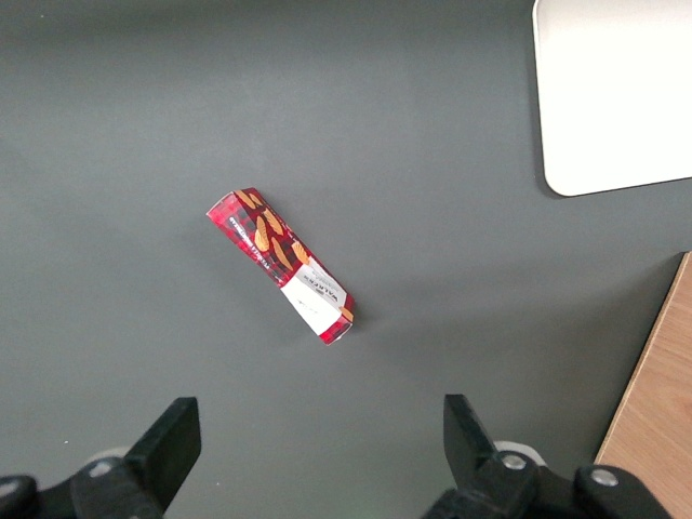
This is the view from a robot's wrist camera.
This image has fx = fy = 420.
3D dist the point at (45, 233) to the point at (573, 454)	33.2 inches
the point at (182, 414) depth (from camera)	5.2 inches
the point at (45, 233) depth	23.0 inches
